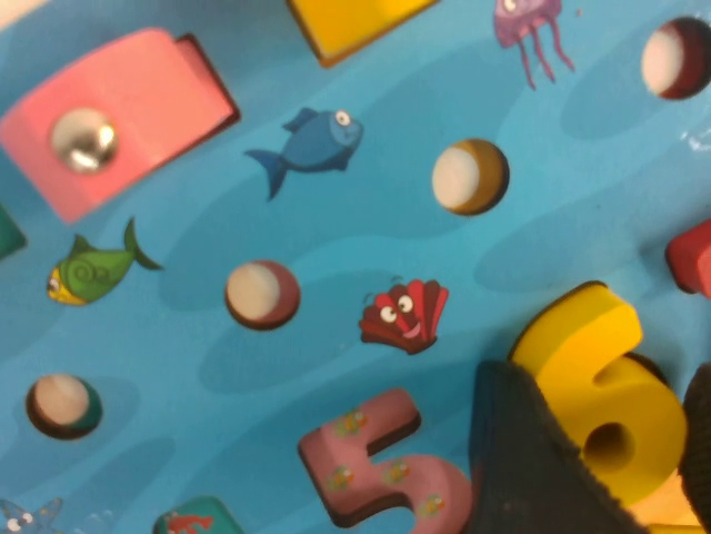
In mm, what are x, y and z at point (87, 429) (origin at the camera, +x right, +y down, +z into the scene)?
(-46, 27, 116)

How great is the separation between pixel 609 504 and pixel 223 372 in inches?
2.63

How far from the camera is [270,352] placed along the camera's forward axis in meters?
0.114

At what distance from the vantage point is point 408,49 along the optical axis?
0.328 ft

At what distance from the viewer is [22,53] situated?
0.096 meters

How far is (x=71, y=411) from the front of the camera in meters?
0.116

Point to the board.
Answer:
(334,223)

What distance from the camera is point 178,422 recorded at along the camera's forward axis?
11.6 cm

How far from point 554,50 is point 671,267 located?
0.135 ft

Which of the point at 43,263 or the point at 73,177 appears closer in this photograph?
the point at 73,177

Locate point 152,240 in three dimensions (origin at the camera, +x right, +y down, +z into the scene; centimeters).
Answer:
(-3.2, -0.5, 10.6)

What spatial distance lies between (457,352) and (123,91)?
2.73 inches

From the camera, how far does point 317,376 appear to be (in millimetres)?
116

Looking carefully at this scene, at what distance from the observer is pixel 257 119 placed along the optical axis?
10.2 centimetres

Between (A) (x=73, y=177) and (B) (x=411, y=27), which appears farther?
(B) (x=411, y=27)

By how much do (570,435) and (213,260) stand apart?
6.5 centimetres

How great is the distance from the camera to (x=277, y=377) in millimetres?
115
